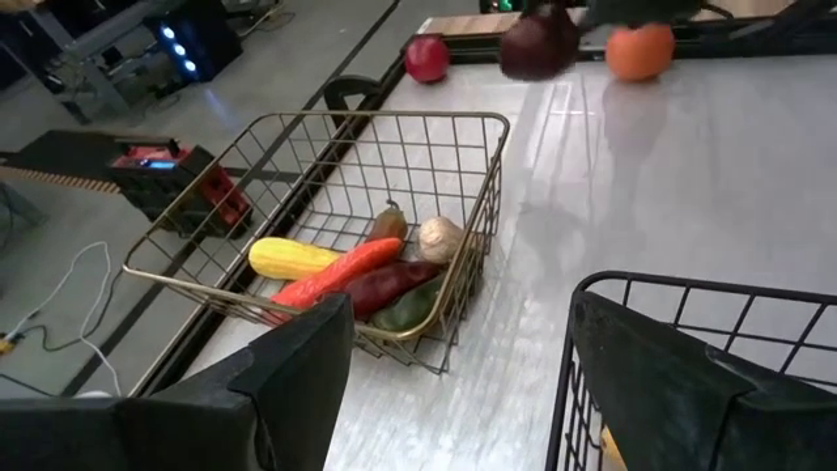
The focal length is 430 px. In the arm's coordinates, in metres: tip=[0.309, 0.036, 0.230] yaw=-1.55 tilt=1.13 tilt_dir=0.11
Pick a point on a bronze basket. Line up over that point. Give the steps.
Bronze basket: pixel (379, 249)
Spot straight below the gripper: below the picture
Error right in the picture: about -0.085 m
Error up in the picture: about 0.201 m
Picture right, in the arm's axes = (cos(yaw), sin(yaw)) = (cos(-1.55), sin(-1.55)) = (0.021, -1.000)
Picture up, in the arm's axes = (-sin(yaw), cos(yaw)) = (1.000, 0.021)
Move = error right * picture right + error up * picture up = -0.085 * (0.021, -1.000) + 0.201 * (1.000, 0.021) = (0.199, 0.089) m
New position = tip + move = (0.309, 0.036) + (0.199, 0.089) = (0.508, 0.125) m
Distance to move = sqrt(0.199^2 + 0.089^2) = 0.218 m
Lined up to begin with (within 0.02 m)? 0.218 >= 0.02, so no
